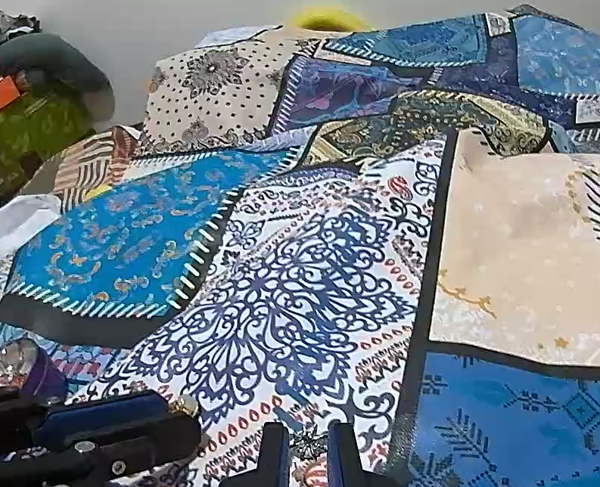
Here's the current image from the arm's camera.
> Now find how far point x=537, y=421 is from point x=184, y=95. [cm] Digits only.
65.5
> In this image, is point x=184, y=95 over 30 centimetres away from the camera?
Yes
> Which of point x=533, y=83 and point x=88, y=324 is the camera farther from?
point x=533, y=83
> How far from the camera would you say point x=450, y=345 is? [cm] Digits only.
17.5
> Need depth of point x=464, y=361 from the camera. [cm] Digits only.
16.6
> Would you say point x=537, y=421 or point x=81, y=322 is farther from the camera?
point x=81, y=322
> Measure the straight-line distance from point x=88, y=324 to point x=464, y=361. [cm] Digits only.
26.2
> Measure point x=81, y=322 to point x=533, y=83, straight line. [cm] Digits only.
59.5
